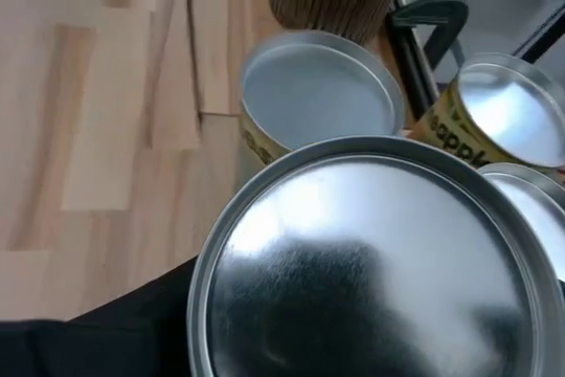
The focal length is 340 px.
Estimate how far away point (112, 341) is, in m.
0.048
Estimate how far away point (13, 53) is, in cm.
27.2
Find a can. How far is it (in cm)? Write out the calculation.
Location: (375, 266)
Opposite edges: (199, 255), (547, 255)
Apparent span = 547 - 199 = 348 px
Real span ≈ 7.5 cm
Depth = focal length · real span / apparent span = 340 · 7.5 / 348 = 7.3 cm
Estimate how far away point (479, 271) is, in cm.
7.7
